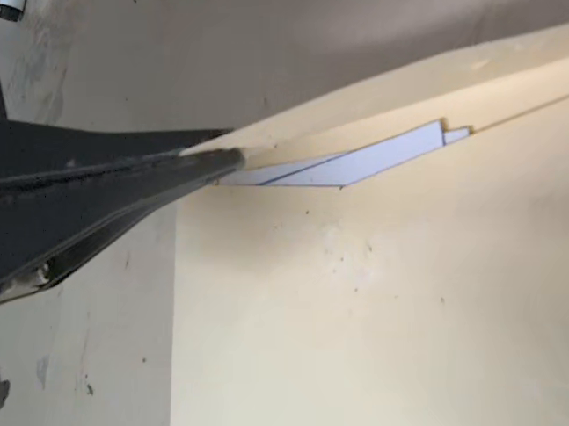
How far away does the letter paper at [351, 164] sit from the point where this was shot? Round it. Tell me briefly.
The z-distance from the camera to the letter paper at [351, 164] is 19cm.
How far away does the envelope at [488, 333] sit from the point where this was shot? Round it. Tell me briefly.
The z-distance from the camera to the envelope at [488, 333] is 16cm.
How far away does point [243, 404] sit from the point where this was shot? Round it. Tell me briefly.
The z-distance from the camera to point [243, 404] is 23cm.
